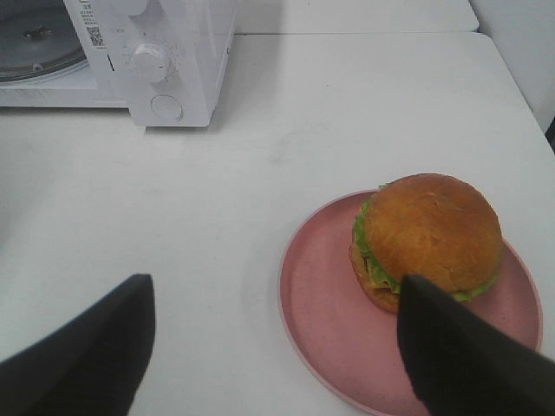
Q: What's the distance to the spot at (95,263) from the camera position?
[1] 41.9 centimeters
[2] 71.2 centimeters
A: [1]
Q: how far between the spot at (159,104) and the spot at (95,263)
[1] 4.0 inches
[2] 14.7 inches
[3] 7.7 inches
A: [3]
